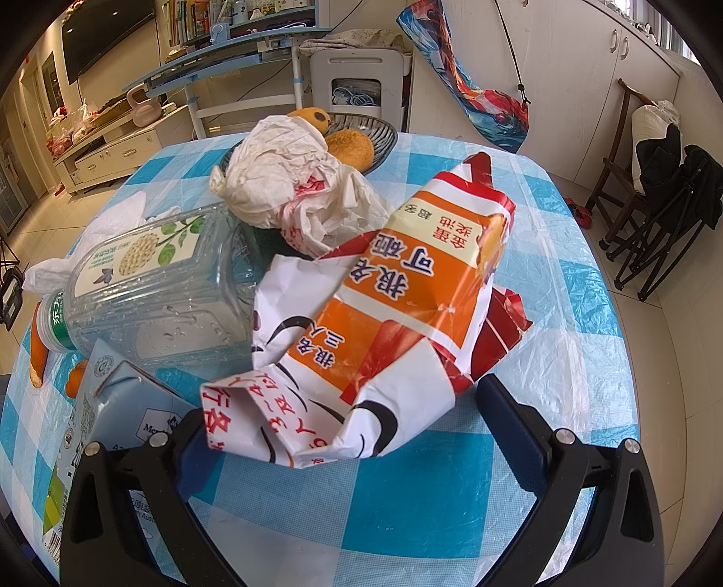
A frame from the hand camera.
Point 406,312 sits eight centimetres from the camera.
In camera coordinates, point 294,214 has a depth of nine centimetres.
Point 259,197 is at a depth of eight centimetres.
